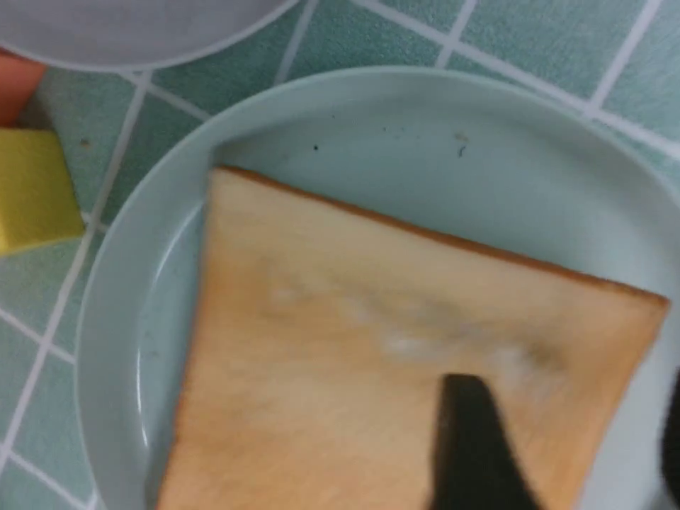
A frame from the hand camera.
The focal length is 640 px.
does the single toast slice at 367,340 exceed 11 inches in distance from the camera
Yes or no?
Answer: No
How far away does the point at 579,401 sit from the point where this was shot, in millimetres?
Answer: About 153 millimetres.
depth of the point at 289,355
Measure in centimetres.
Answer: It's 17.3 centimetres away.
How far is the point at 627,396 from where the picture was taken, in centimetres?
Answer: Around 16.8 centimetres.
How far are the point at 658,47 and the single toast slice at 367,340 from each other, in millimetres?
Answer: roughly 104 millimetres
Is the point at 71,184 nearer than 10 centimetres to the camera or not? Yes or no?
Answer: No
